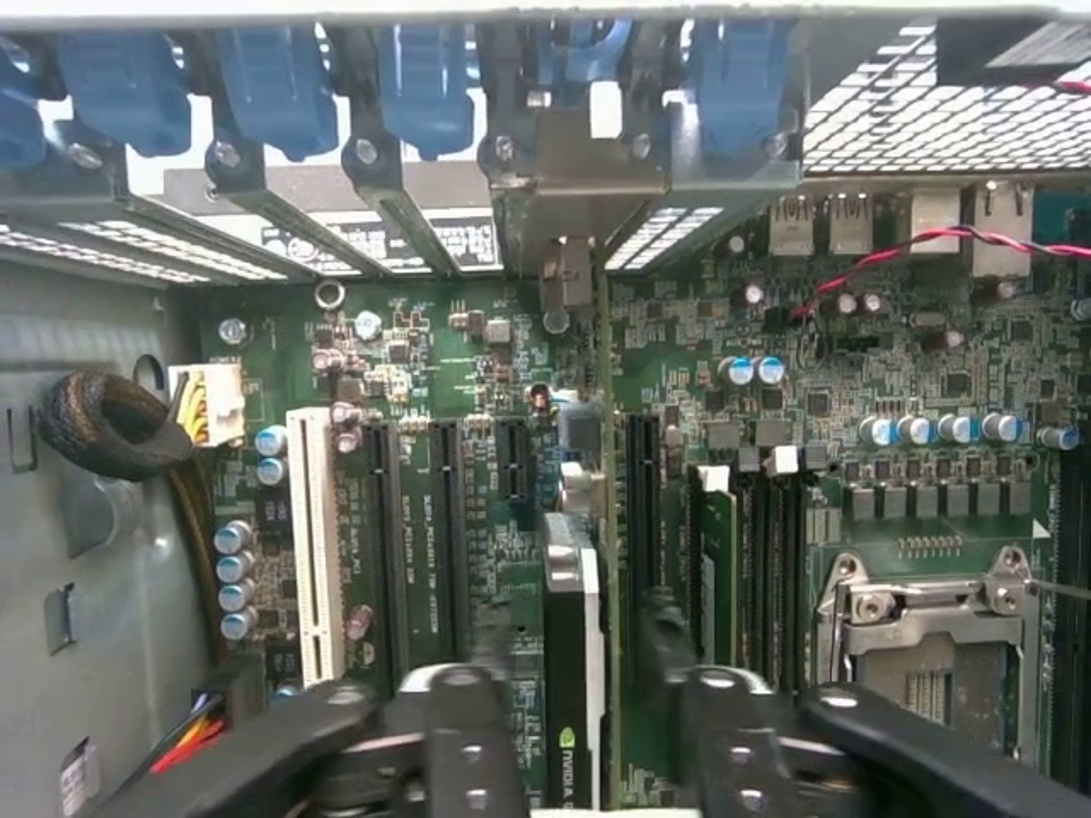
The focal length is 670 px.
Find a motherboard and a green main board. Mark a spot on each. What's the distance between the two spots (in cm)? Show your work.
Motherboard: at (827, 467), depth ≈ 21.6 cm
Green main board: at (675, 322), depth ≈ 21.1 cm
Difference across the image ≈ 6.8 cm
Depth difference = 21.6 - 21.1 = 0.5 cm
Straight-line distance = √(difference across the image² + depth difference²) = √(6.8² + 0.5²) = 6.8 cm
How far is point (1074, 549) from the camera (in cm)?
22.0
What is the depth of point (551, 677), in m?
0.15
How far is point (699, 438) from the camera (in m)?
0.21
